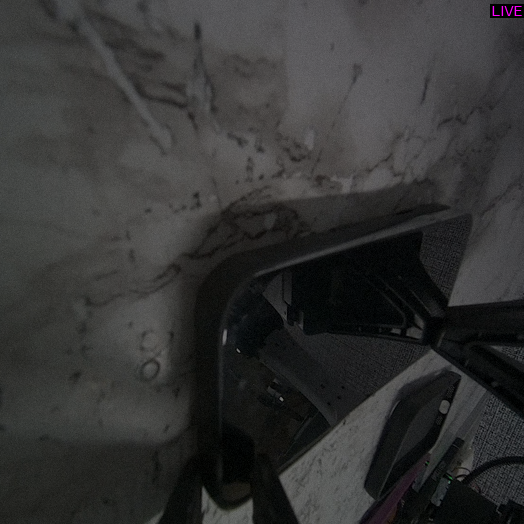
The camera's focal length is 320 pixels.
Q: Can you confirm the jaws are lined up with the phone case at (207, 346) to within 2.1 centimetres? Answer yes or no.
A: No
